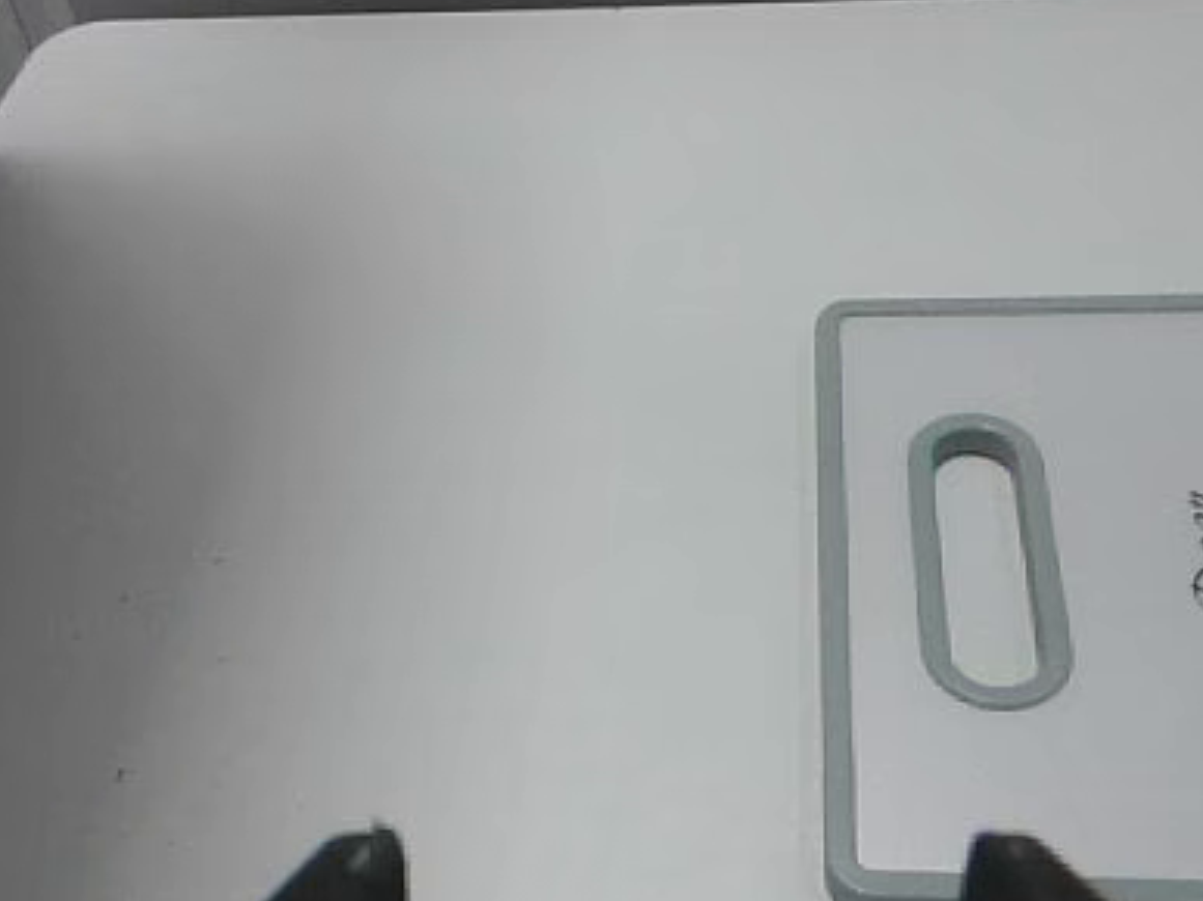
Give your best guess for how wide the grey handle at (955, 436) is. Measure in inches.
I'd say 1.6 inches.

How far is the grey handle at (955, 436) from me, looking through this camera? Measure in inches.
About 18.9 inches from the camera.

